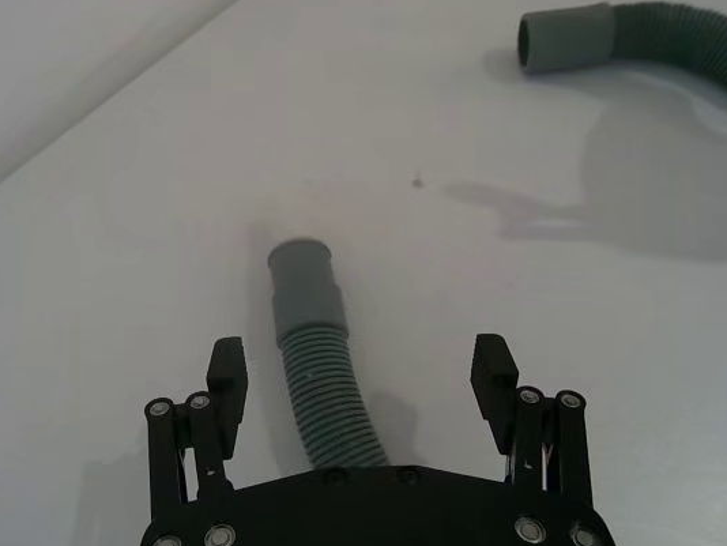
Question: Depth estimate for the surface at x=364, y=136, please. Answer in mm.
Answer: It's 267 mm away.

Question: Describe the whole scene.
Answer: A black two-fingered gripper is open over a plain, pale surface. Between its fingers is the end of a grey-green ribbed hose with a smooth cuff, and another similar hose end comes in from the top right. Soft shadows fall across the surface.

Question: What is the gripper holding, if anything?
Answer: Nothing, its fingers are open

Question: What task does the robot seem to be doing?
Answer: Possibly reaching for a hose end

